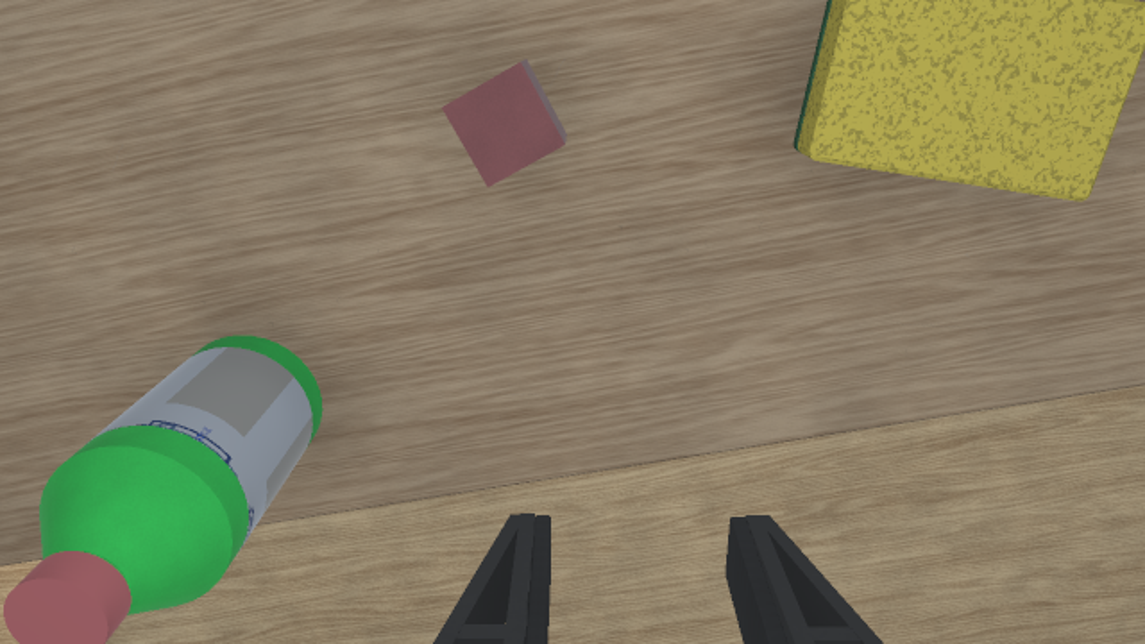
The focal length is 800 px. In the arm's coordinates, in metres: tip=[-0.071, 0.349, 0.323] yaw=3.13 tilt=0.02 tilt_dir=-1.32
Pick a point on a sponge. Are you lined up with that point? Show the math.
Sponge: at (972, 90)
Where the gripper would land: (600, 212)
Offset right in the picture ~ 0.136 m
Offset up in the picture ~ 0.053 m
Picture right, in the arm's axes = (cos(yaw), sin(yaw)) = (cos(3.13), sin(3.13)) = (-1.000, 0.012)
Picture up, in the arm's axes = (-sin(yaw), cos(yaw)) = (-0.012, -1.000)
Move = offset right * picture right + offset up * picture up = 0.136 * (-1.000, 0.012) + 0.053 * (-0.012, -1.000) = (-0.137, -0.051) m
Target = tip + move = (-0.071, 0.349) + (-0.137, -0.051) = (-0.208, 0.298) m
Length of the move = sqrt((-0.137)**2 + (-0.051)**2) = 0.146 m
Lined up (within 0.02 m)? 0.146 >= 0.02, so no
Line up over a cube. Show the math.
Cube: at (507, 124)
Where the gripper would land: (600, 212)
Offset right in the picture ~ -0.035 m
Offset up in the picture ~ 0.041 m
Picture right, in the arm's axes = (cos(yaw), sin(yaw)) = (cos(3.13), sin(3.13)) = (-1.000, 0.012)
Picture up, in the arm's axes = (-sin(yaw), cos(yaw)) = (-0.012, -1.000)
Move = offset right * picture right + offset up * picture up = -0.035 * (-1.000, 0.012) + 0.041 * (-0.012, -1.000) = (0.035, -0.041) m
Target = tip + move = (-0.071, 0.349) + (0.035, -0.041) = (-0.036, 0.308) m
Length of the move = sqrt(0.035**2 + (-0.041)**2) = 0.054 m
Lined up before moving (within 0.02 m)? 0.054 >= 0.02, so no
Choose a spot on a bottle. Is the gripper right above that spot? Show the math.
Bottle: at (167, 492)
Where the gripper would land: (600, 212)
Offset right in the picture ~ -0.143 m
Offset up in the picture ~ -0.069 m
Picture right, in the arm's axes = (cos(yaw), sin(yaw)) = (cos(3.13), sin(3.13)) = (-1.000, 0.012)
Picture up, in the arm's axes = (-sin(yaw), cos(yaw)) = (-0.012, -1.000)
Move = offset right * picture right + offset up * picture up = -0.143 * (-1.000, 0.012) + (-0.069) * (-0.012, -1.000) = (0.144, 0.067) m
Target = tip + move = (-0.071, 0.349) + (0.144, 0.067) = (0.073, 0.416) m
Length of the move = sqrt(0.144**2 + 0.067**2) = 0.159 m
Lined up (within 0.02 m)? 0.159 >= 0.02, so no
